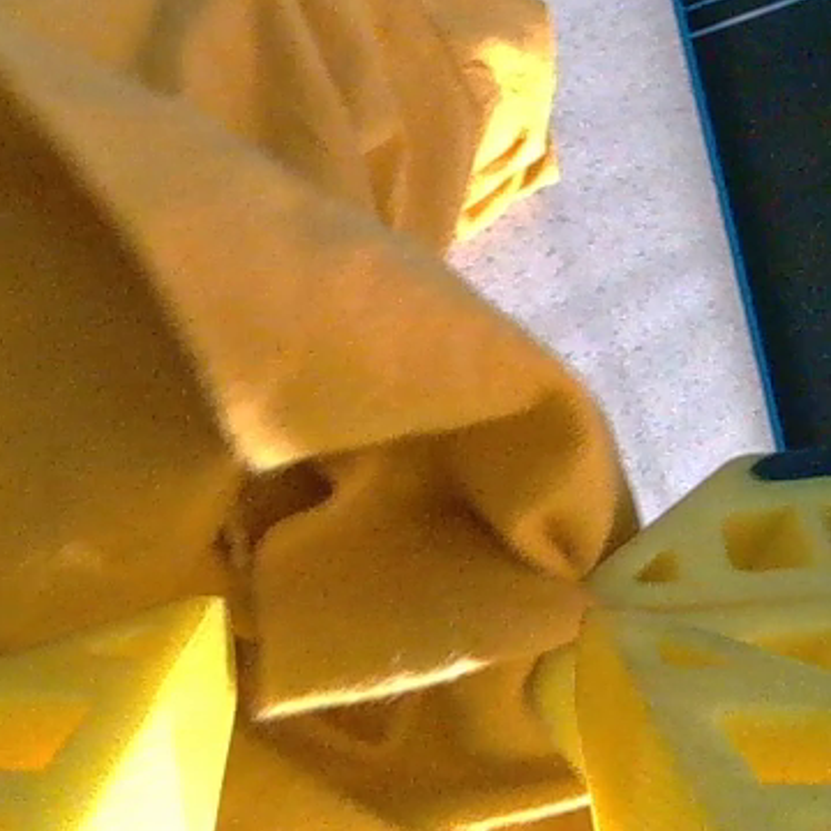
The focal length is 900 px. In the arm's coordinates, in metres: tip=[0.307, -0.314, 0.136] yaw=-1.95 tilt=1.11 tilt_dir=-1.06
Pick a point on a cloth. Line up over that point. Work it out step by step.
Cloth: at (416, 578)
Going straight down, the gripper lands at: (379, 650)
Error right in the image: about 0.007 m
Error up in the image: about 0.007 m
Image right, in the arm's axes = (cos(yaw), sin(yaw)) = (cos(-1.95), sin(-1.95)) = (-0.370, -0.929)
Image up, in the arm's axes = (-sin(yaw), cos(yaw)) = (0.929, -0.370)
Move = error right * image right + error up * image up = 0.007 * (-0.370, -0.929) + 0.007 * (0.929, -0.370) = (0.004, -0.009) m
New position = tip + move = (0.307, -0.314) + (0.004, -0.009) = (0.311, -0.323) m
Length of the move = sqrt(0.004^2 + (-0.009)^2) = 0.010 m
Lined up to begin with (within 0.02 m)? 0.010 < 0.02, so yes
